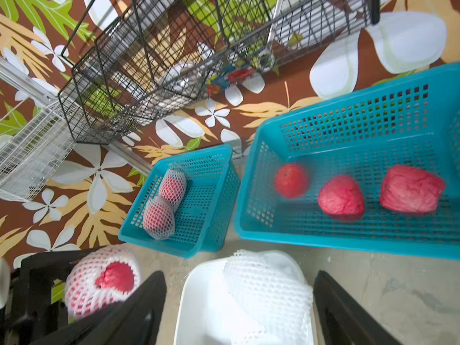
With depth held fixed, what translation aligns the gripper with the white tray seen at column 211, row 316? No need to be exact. 0.06 m to the left, then 0.33 m down
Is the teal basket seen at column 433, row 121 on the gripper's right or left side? Right
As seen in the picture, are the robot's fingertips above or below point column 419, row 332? Above
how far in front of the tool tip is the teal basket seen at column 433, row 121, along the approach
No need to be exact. 0.27 m
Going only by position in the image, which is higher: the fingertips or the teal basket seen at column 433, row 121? The teal basket seen at column 433, row 121
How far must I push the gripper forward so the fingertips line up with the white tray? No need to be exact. 0.17 m
